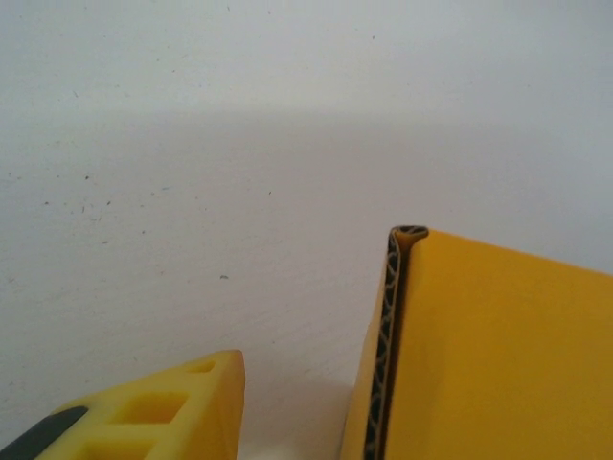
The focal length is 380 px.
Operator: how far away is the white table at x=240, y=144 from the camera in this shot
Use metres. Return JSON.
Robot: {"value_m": 0.148}
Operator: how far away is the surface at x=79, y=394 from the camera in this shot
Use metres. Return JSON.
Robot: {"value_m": 0.096}
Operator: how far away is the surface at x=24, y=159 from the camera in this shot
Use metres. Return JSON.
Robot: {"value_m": 0.107}
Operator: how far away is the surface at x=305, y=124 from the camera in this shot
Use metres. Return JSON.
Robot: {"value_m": 0.170}
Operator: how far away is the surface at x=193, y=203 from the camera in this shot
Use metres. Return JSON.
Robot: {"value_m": 0.129}
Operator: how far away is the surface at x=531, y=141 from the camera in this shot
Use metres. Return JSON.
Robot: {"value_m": 0.292}
